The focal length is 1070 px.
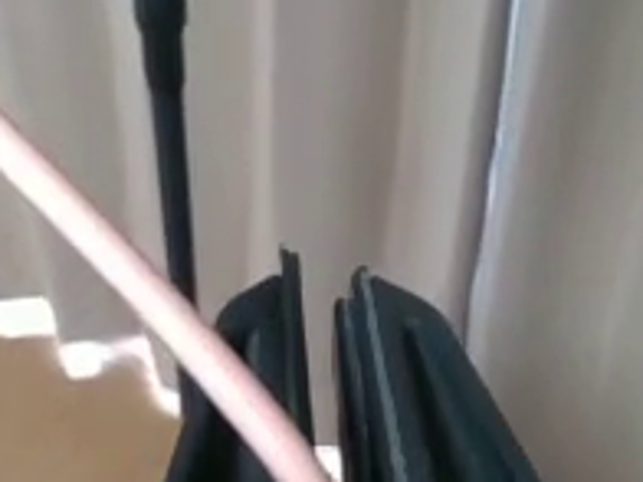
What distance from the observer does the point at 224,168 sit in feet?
3.404

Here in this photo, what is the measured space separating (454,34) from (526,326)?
0.294 meters

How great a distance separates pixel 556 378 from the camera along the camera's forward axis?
1020 millimetres

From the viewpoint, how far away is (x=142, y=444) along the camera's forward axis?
1.318m

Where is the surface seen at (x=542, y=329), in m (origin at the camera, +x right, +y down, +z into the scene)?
(0.203, 0.084, 0.990)

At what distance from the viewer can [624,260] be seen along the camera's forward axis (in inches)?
35.75

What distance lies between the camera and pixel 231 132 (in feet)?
3.291

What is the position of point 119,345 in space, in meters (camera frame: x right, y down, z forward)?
(-0.253, 0.134, 1.331)

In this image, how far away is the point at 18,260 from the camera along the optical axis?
1312 mm

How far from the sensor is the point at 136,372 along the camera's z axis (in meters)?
1.391

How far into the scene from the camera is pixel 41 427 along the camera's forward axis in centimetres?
134.0

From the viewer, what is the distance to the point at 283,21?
0.901 metres

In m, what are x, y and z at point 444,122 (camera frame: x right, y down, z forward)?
(0.101, -0.094, 0.900)
